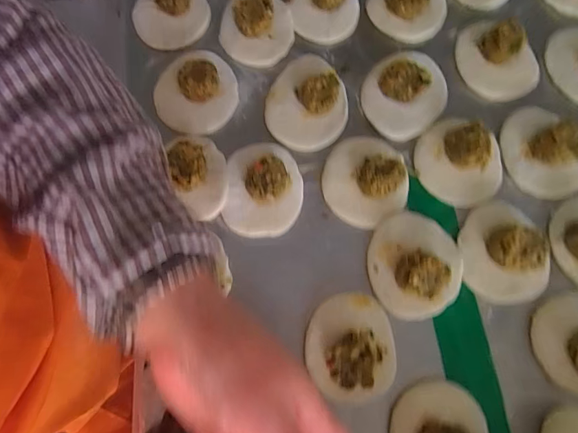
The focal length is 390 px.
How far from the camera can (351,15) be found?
1.460 ft

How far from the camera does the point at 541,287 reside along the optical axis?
1.218 feet

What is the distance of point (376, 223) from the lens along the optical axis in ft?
1.26

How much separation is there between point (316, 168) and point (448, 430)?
253 millimetres

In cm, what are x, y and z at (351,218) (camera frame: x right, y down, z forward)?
(6.0, 0.2, 38.6)

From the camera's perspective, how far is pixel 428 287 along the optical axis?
13.64 inches

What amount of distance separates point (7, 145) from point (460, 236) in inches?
14.33

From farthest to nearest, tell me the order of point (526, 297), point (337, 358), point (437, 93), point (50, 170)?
point (437, 93), point (526, 297), point (337, 358), point (50, 170)

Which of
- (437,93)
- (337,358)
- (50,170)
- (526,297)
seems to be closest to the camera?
(50,170)

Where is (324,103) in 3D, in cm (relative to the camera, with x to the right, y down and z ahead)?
(3.4, -11.4, 39.6)

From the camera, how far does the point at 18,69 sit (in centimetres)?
18.8

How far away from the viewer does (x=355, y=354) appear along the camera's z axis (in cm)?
32.5

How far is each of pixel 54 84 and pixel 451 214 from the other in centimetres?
35.2

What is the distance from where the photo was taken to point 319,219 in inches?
15.25

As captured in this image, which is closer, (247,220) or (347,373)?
(347,373)

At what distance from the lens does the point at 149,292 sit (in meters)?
0.17

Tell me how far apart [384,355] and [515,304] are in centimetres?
13.2

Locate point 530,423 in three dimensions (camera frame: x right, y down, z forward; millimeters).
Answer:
(207, 178, 351)

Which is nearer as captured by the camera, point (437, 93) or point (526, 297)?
point (526, 297)

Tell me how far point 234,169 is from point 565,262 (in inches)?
12.68

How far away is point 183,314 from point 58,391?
0.695 ft

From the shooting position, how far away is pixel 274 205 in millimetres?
374

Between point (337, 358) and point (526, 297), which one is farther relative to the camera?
point (526, 297)
